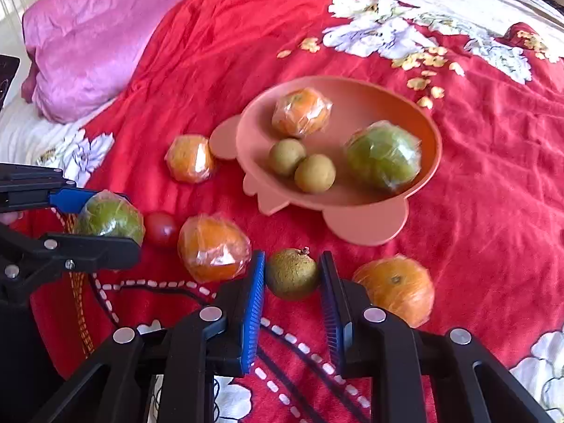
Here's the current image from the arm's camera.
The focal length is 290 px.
A gripper closing on the wrapped green fruit located at (x=383, y=155) needs an opening of about 4.7 centimetres.
